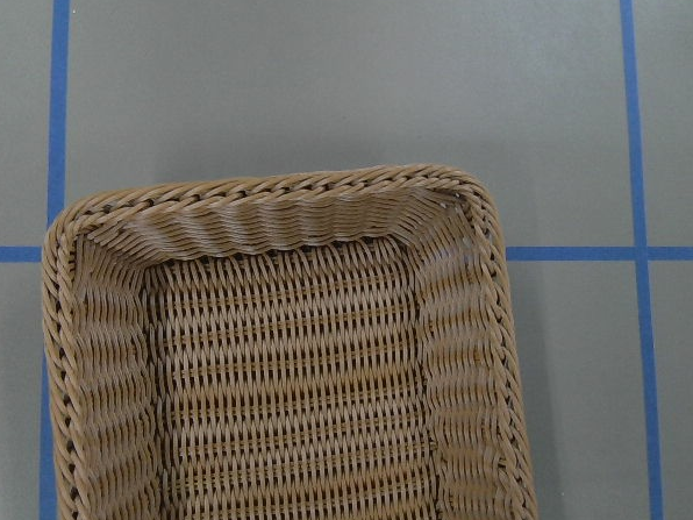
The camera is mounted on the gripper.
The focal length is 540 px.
> Which one is farther, camera-wise: the surface at (390, 375) or the surface at (213, 214)?
The surface at (390, 375) is further.
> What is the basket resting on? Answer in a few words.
A grey surface with blue lines
> does the surface at (307, 241) sit further than 0.6m away from the lens
No
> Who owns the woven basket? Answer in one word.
Unknown
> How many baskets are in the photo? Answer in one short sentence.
There is one basket.
> Let me know the depth of the brown basket at (281, 194). Use metres. Round it.
It's 0.30m away.
